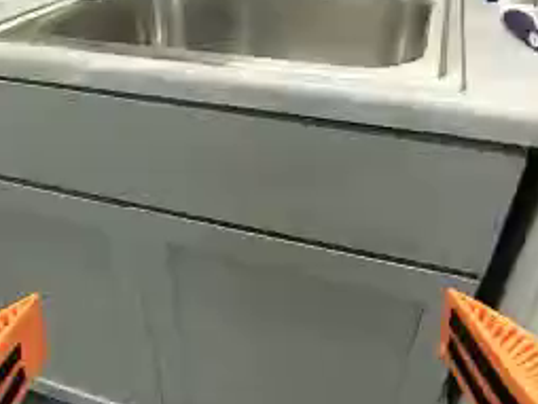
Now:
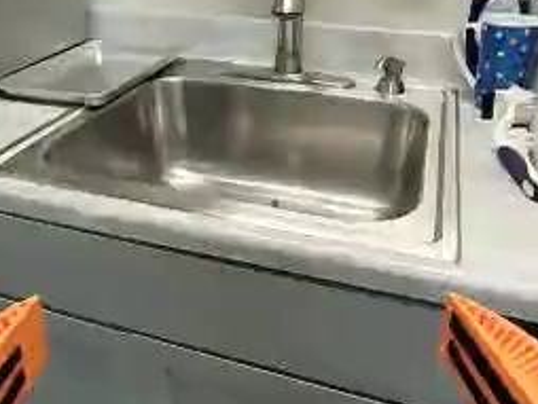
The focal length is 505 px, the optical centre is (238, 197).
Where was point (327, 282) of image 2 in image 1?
[329, 123]
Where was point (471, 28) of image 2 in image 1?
out of view
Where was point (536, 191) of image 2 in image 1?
out of view
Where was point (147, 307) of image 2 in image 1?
[146, 173]
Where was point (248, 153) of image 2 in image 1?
hidden
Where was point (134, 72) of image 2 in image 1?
out of view
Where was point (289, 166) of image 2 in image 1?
hidden
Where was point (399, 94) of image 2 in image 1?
out of view
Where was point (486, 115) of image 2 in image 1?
out of view
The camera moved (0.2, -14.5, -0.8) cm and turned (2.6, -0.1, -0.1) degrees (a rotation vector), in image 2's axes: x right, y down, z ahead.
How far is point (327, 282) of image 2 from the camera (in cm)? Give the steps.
In image 1: (329, 123)
Lens distortion: small
Corrected for the turn = (329, 123) rotated by (-2.6, 0.1, 0.1) degrees = (330, 146)
Shift in y = 146 - 282 = -136 px
Pixels from centre = 146 - 197 = -51 px
Depth = (focal length * move down - pixels from centre * move ahead) / shift = (505 * (-14.5) - (-51) * (-0.8)) / (-136) = (-7322.5 - 40.8) / (-136) = -7363.3 / (-136) = 54.1 cm
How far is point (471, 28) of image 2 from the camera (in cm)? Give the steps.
In image 1: out of view, so can't triangulate
Estimated depth ~ 83.9 cm
